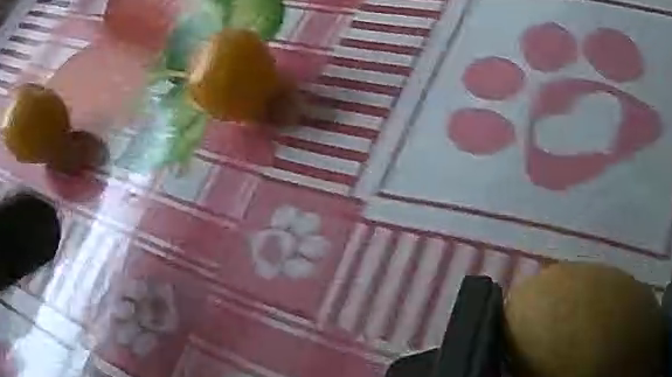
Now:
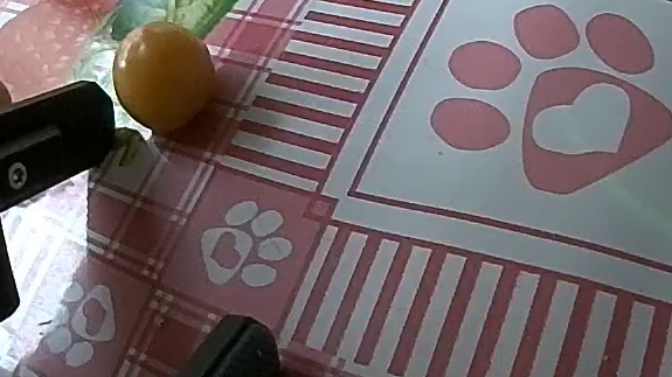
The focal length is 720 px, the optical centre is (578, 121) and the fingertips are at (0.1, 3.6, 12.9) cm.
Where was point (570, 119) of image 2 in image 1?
[569, 124]
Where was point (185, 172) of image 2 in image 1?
[235, 183]
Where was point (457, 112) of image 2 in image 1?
[470, 121]
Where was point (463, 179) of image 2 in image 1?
[474, 179]
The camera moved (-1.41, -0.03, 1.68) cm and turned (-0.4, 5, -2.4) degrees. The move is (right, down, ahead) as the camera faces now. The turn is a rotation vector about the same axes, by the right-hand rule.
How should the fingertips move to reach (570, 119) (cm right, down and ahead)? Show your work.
Match in image 1: (569, 124)
Lens distortion: small
With the camera's turn undone = (569, 124) rotated by (0.4, -5, 2.4) degrees = (506, 117)
Parallax in x = 506 - 570 = -64 px
Pixels from centre = 506 - 578 = -72 px
Depth = (focal length * move right - pixels from centre * move ahead) / parallax = (720 * (-1.41) - (-72) * 1.68) / (-64) = (-1015.2 - (-120.96)) / (-64) = -894.24 / (-64) = 14.0 cm
Right of the camera = (x - centre x) * depth / focal length = (570 - 578) * 14.0 / 720 = -0.2 cm
Down from the camera = (y - centre y) * depth / focal length = (119 - 121) * 14.0 / 720 = 0.0 cm
Offset = (right, down, depth) - fingertips = (-0.2, 0.0, 14.0) - (0.1, 3.6, 12.9) = (-0.3, -3.6, 1.1) cm
Between the fingers? no
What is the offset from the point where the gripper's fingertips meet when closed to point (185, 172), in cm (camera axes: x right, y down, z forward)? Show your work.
Match in image 1: (235, 183)
Lens distortion: too large to triangulate
Depth by eye: about 13.4 cm
Right of the camera: about -8.2 cm
Down from the camera: about 1.1 cm
Offset = (right, down, depth) - fingertips = (-8.2, 1.1, 13.4) - (0.1, 3.6, 12.9) = (-8.3, -2.5, 0.5) cm
Between the fingers? no
